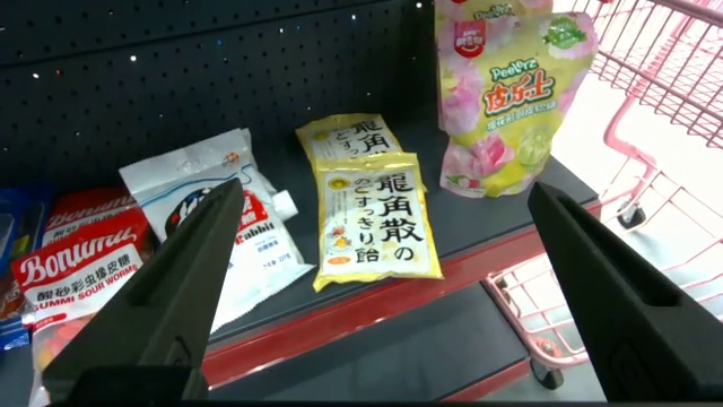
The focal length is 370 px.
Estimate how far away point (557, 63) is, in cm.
38.7
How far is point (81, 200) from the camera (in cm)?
46.4
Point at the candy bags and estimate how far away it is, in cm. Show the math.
Position in the image: (379, 215)
Opposite edges: (318, 225), (427, 213)
Span in the image = sqrt((427 - 318)**2 + (225 - 213)**2) = 110 px
Actual span ~ 12.3 cm
Distance = focal length * actual span / span in the image = 370 * 12.3 / 110 = 41.4 cm
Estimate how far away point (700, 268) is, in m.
1.04
